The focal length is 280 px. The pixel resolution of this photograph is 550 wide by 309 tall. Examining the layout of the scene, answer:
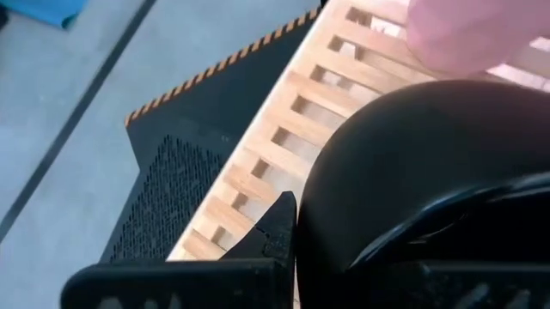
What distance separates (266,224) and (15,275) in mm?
2009

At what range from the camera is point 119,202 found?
138.3 cm

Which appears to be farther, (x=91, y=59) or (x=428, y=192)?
(x=91, y=59)

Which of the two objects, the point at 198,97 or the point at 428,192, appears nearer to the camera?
the point at 428,192

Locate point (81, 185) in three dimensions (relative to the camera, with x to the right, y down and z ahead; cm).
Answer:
(-104.8, 15.1, 147.2)

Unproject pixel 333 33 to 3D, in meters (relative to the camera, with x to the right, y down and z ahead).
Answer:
(0.042, -0.092, 0.205)

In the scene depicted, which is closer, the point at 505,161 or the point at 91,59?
the point at 505,161

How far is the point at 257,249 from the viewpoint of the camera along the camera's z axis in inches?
2.47

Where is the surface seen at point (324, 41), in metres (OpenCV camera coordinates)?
(0.035, -0.086, 0.206)

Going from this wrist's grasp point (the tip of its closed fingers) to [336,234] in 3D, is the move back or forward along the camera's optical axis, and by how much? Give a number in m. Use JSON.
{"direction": "back", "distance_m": 0.039}

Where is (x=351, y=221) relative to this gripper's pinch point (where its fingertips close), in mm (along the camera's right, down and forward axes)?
(8, -3, -42)

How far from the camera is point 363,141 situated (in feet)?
0.265

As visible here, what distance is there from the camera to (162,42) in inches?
61.55

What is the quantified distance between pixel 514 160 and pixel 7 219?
215.9cm

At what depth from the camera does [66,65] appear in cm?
170.1

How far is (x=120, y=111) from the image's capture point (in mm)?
1526

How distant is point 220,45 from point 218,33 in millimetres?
84

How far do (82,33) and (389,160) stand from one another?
88.09 inches

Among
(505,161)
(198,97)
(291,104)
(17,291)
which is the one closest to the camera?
(505,161)

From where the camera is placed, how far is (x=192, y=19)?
5.080 ft

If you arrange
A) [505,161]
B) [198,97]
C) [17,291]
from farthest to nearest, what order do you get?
1. [17,291]
2. [198,97]
3. [505,161]

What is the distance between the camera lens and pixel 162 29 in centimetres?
158.8

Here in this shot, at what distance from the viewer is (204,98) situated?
2.497ft

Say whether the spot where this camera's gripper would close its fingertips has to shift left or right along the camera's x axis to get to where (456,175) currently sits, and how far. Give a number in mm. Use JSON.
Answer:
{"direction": "right", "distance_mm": 30}

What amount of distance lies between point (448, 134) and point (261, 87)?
67.7 cm

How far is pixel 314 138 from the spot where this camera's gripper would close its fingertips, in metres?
0.092

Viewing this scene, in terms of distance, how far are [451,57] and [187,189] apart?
0.640m
